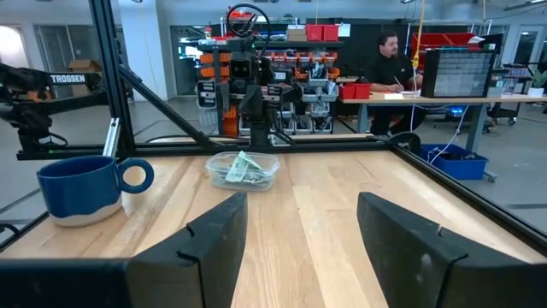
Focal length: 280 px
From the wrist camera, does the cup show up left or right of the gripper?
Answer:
left
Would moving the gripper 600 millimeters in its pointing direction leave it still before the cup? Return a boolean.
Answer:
false
